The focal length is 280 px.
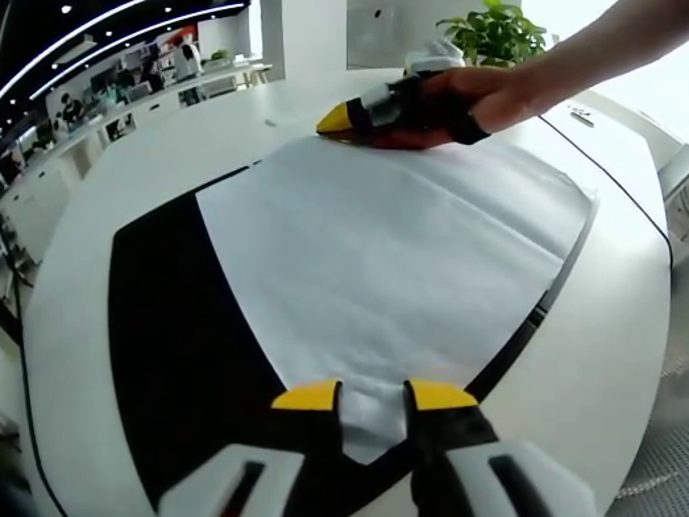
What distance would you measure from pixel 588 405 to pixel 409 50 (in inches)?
128.13

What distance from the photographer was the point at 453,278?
162 mm

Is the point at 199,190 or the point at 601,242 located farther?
the point at 199,190

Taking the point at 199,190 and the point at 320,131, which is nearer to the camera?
the point at 199,190

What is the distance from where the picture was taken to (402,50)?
237.5cm

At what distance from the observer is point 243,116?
0.496m

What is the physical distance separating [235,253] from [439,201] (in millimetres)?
165

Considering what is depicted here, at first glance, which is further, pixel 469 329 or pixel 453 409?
pixel 469 329

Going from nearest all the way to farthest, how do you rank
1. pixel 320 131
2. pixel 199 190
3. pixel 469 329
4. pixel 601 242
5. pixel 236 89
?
1. pixel 469 329
2. pixel 601 242
3. pixel 199 190
4. pixel 320 131
5. pixel 236 89

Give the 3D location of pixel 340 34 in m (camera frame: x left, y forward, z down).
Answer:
(0.109, 2.216, -2.325)

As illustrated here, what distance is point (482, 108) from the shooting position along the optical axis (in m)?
0.213

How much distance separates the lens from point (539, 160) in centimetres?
27.3

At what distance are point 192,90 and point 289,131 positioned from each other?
4105 millimetres

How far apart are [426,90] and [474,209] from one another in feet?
0.481

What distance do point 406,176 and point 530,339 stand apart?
17.6 centimetres

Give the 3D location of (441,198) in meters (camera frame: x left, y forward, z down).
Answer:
(-0.081, 0.218, -0.050)

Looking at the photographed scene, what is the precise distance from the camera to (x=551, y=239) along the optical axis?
17.6 centimetres

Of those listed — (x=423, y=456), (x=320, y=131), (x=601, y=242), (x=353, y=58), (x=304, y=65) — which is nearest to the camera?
(x=423, y=456)

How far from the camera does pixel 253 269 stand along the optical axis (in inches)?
7.15

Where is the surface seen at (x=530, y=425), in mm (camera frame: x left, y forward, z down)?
(-89, 95, 84)

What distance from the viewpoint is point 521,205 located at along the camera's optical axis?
0.207 metres

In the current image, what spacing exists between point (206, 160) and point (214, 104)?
495mm

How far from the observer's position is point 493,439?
6.0 cm
